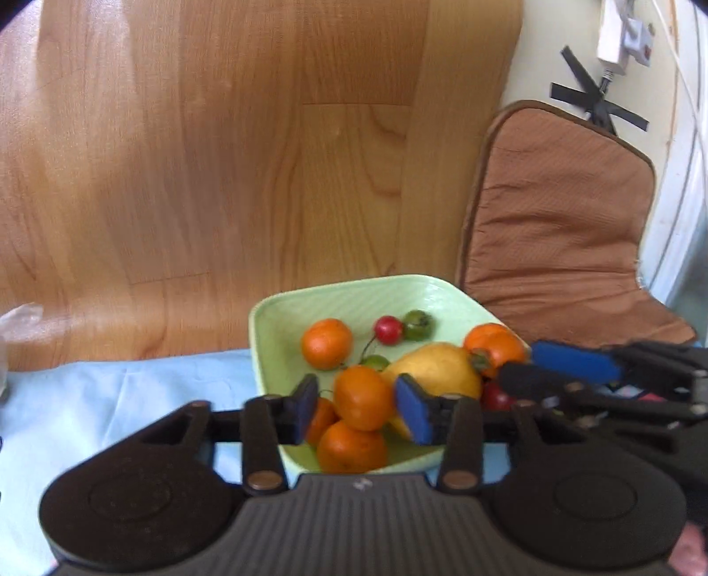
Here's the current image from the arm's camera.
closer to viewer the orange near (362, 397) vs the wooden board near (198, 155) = The orange
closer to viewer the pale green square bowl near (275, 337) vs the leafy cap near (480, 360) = The leafy cap
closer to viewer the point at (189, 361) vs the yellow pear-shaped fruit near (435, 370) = The yellow pear-shaped fruit near (435, 370)
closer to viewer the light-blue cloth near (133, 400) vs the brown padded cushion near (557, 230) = The light-blue cloth
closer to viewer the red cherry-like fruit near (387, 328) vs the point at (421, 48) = The point at (421, 48)
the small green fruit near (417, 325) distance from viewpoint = 283 mm
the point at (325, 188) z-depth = 266 mm
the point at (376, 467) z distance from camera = 148 mm
